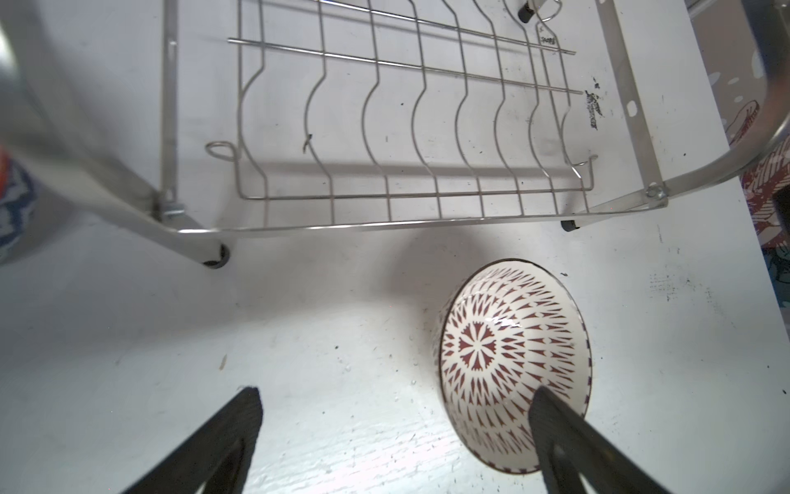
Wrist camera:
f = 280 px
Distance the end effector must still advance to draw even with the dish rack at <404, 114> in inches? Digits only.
7.7
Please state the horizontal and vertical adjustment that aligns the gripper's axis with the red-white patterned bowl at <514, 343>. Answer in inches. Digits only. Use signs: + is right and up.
[3.8, -3.1]
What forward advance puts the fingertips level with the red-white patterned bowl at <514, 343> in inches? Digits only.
3.9
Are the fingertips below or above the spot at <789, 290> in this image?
below
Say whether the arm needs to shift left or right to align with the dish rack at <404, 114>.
right
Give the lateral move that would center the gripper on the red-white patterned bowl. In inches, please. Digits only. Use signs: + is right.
3.8
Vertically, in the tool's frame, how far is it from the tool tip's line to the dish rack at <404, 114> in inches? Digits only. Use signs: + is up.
2.8
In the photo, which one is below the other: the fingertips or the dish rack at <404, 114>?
the fingertips
